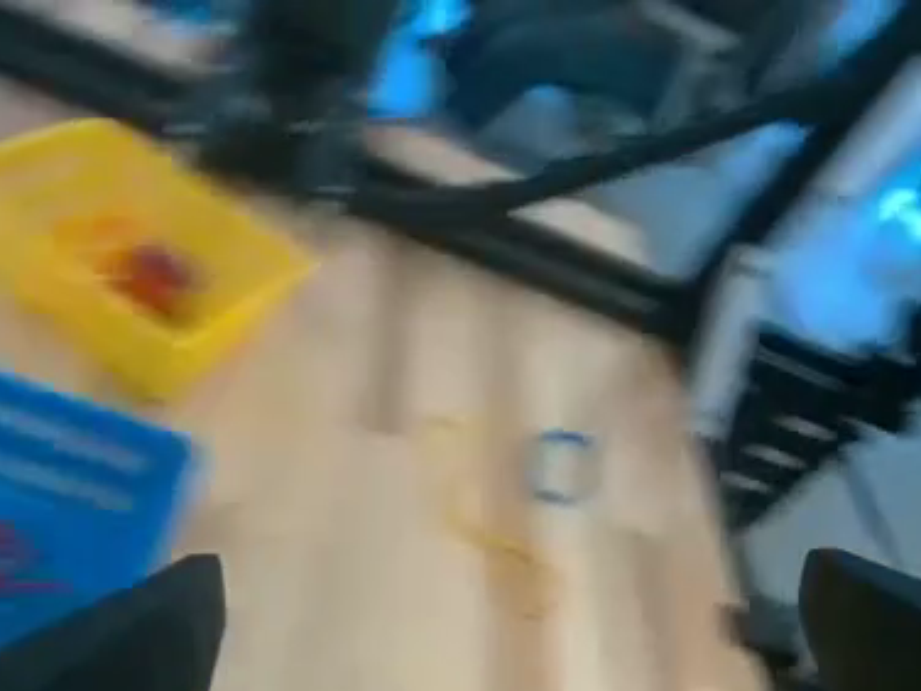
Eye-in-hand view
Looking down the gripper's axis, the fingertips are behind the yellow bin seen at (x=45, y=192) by 352 mm.
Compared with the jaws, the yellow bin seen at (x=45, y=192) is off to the left.
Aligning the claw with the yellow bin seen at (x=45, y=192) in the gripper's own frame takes 232 mm left and 40 mm up.
